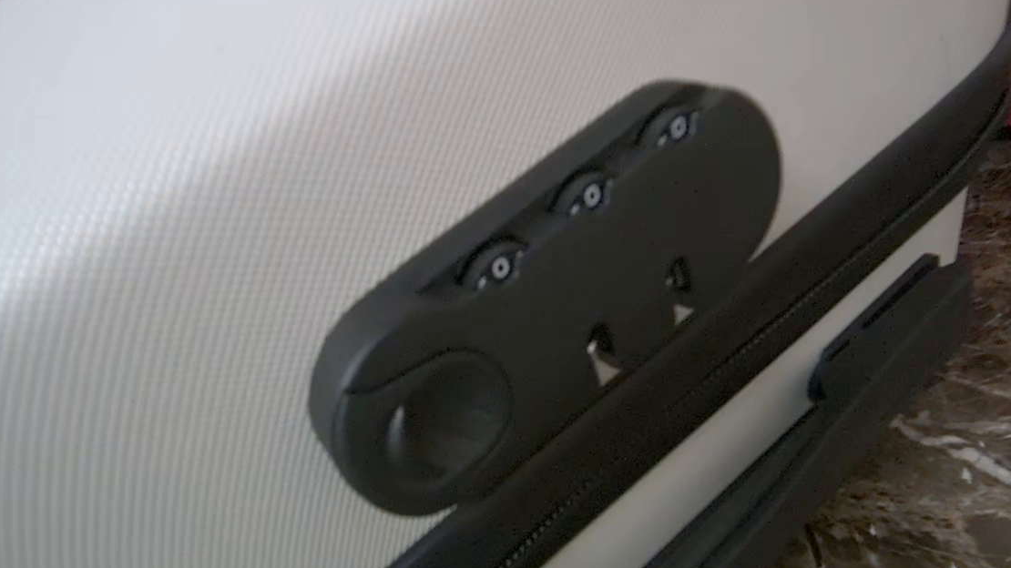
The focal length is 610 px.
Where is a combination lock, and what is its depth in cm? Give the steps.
Pixel: (542, 305)
Edges: (344, 475), (776, 151)
Size in the image = √((776 - 344)² + (475 - 151)²) = 540 px
Physical size ≈ 9.3 cm
Distance from the camera = focal length · physical size / size in the image = 610 · 9.3 / 540 = 10.5 cm
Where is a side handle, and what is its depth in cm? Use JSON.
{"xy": [733, 510], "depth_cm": 15.7}
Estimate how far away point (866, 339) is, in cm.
16.0
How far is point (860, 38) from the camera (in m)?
0.121
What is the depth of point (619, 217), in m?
0.099
